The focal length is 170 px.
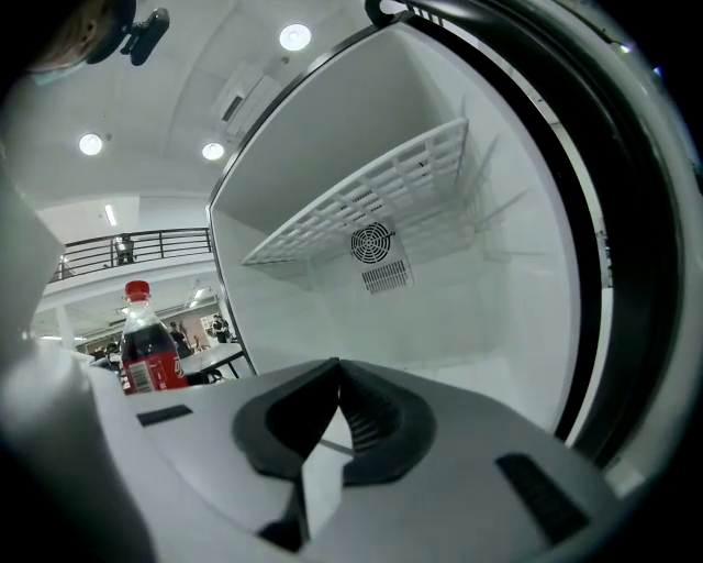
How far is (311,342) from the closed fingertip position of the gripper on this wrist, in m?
0.272

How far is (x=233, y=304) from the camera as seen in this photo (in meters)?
0.245

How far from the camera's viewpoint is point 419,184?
18.8 centimetres

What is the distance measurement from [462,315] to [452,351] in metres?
0.074

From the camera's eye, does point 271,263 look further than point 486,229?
Yes

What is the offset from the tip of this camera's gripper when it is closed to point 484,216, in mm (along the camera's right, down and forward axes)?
(168, -128, 47)

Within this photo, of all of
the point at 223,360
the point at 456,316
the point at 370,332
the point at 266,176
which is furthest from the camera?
the point at 223,360

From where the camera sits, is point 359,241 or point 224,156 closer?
point 359,241

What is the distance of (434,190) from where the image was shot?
217 mm

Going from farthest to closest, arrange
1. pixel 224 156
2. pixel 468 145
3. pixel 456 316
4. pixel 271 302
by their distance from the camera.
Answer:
pixel 224 156
pixel 271 302
pixel 456 316
pixel 468 145

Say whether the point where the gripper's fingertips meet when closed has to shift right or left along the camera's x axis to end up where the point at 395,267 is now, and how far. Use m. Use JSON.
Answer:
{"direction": "right", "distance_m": 0.101}

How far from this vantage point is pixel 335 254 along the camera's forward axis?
375 mm

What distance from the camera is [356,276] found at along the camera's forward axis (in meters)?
0.356

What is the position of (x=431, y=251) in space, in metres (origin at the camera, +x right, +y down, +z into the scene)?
(0.148, -0.051, 0.270)

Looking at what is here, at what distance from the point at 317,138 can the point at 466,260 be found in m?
0.291

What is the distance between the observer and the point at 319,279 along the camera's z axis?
41.1 cm

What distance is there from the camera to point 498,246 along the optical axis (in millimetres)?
146

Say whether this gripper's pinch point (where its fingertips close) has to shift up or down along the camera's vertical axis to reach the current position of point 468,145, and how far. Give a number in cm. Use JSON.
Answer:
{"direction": "up", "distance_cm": 17.8}

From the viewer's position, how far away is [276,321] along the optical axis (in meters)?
0.299

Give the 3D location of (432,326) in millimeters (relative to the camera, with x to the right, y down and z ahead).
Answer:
(161, 86, 286)

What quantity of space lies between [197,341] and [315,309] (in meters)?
5.489

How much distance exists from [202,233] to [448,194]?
5211mm

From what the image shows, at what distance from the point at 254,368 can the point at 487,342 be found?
40.9cm

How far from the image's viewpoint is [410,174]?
16.1 cm

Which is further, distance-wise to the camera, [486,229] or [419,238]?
[419,238]

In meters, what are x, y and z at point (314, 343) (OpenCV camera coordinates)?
(-0.073, 0.144, 0.360)

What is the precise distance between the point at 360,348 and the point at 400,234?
270 millimetres
